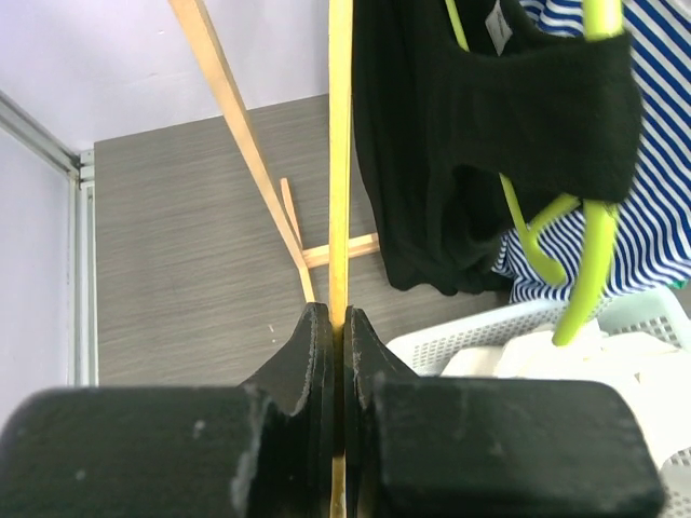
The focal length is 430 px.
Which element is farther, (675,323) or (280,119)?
(280,119)

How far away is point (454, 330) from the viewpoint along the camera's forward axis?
468 millimetres

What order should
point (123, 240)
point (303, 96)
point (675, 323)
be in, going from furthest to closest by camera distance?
point (303, 96) > point (123, 240) > point (675, 323)

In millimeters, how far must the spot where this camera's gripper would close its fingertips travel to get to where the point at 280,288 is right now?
463

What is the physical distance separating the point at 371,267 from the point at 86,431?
0.578m

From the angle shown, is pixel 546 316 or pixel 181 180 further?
pixel 181 180

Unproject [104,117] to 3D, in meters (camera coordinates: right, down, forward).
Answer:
(-0.377, -0.224, 0.652)

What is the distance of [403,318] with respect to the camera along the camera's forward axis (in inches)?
22.89

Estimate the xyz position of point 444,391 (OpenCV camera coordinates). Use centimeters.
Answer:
(0.8, 1.1, 3.4)

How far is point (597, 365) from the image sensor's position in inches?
16.78

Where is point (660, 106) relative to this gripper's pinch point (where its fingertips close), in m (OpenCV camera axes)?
(0.228, -0.129, 0.150)

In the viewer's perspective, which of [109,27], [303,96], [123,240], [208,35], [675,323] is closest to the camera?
[208,35]

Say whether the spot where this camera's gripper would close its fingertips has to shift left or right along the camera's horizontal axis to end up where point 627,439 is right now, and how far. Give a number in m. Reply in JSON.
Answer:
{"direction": "right", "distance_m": 0.025}

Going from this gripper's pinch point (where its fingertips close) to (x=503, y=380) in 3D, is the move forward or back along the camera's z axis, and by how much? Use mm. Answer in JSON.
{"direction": "back", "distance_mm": 114}

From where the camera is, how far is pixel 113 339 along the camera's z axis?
1.938 ft

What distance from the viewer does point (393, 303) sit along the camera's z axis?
1.932ft

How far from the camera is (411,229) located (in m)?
0.474

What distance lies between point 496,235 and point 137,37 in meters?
0.508

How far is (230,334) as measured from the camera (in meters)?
0.585

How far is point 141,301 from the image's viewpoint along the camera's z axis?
1.989 ft

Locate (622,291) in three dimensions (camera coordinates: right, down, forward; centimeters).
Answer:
(25.9, 2.9, 39.3)

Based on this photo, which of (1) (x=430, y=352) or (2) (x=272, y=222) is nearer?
(1) (x=430, y=352)

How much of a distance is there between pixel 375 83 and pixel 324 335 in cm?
28.7

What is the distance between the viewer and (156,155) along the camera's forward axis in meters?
0.683

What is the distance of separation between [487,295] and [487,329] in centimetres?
11.4

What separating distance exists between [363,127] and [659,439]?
0.442 metres

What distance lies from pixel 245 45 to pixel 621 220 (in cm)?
51.4
